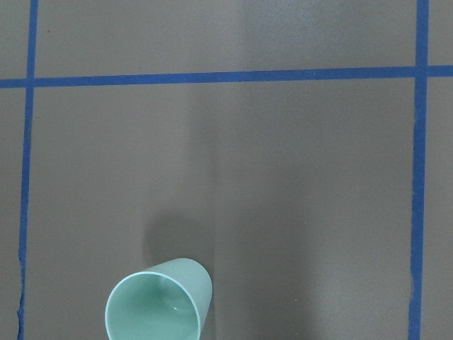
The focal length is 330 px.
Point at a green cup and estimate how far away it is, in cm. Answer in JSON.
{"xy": [161, 302], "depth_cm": 32.6}
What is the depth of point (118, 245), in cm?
34.6
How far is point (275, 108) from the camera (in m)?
0.318
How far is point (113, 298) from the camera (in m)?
0.258
